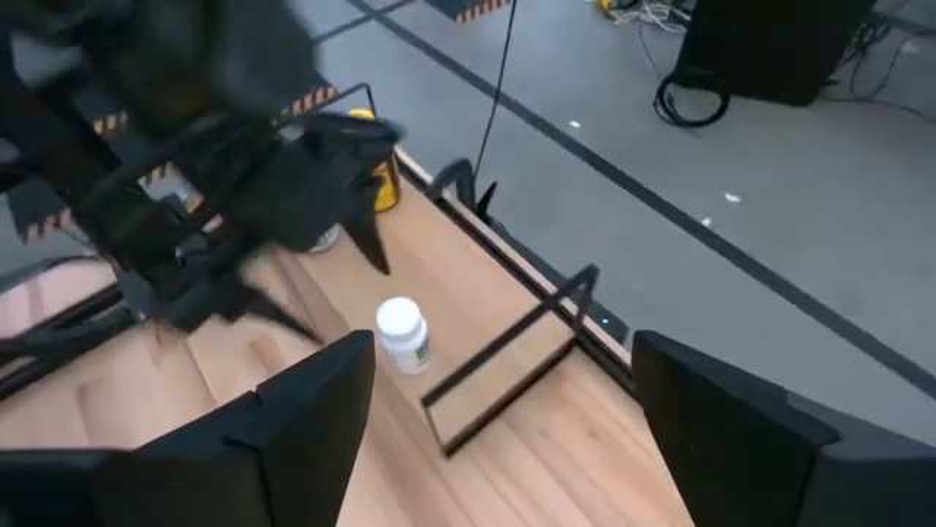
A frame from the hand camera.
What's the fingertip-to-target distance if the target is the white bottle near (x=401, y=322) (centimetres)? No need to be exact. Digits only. 37
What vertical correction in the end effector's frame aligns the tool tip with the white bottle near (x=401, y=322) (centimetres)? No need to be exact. 16 down
